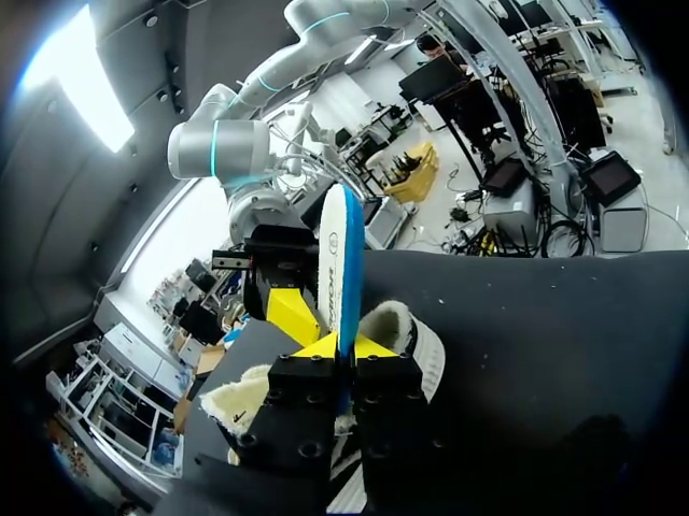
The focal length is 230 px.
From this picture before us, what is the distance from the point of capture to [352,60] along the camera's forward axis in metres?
4.679

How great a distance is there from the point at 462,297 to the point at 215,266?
216 mm

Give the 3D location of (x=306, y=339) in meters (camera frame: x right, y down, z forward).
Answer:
(-0.025, 0.054, 0.132)

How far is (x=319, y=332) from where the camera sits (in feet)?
0.426

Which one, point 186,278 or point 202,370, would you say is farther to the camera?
point 186,278

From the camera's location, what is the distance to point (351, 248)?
0.095 metres

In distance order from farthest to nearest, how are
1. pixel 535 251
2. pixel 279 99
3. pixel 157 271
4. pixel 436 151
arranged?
pixel 279 99 → pixel 157 271 → pixel 436 151 → pixel 535 251

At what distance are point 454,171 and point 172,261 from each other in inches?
197.27

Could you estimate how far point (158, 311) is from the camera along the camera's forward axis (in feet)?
11.403

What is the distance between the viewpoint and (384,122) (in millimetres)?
5457

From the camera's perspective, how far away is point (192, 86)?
6.150ft

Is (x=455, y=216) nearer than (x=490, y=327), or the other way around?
(x=490, y=327)

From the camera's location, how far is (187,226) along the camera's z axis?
3.771 meters

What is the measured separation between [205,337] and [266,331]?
3.363 meters

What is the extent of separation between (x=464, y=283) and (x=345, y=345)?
0.142 meters

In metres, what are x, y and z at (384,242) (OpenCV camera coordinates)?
(0.303, -0.078, 1.793)

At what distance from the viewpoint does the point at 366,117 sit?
5465mm

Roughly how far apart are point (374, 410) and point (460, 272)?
0.578ft

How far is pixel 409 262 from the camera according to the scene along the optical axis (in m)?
0.272

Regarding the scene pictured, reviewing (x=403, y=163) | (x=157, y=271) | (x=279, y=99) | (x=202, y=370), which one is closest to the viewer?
(x=202, y=370)

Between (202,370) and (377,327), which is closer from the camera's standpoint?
(377,327)

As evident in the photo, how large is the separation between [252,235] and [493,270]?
22.3cm

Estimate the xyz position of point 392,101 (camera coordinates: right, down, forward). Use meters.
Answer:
(1.338, -4.421, 5.523)
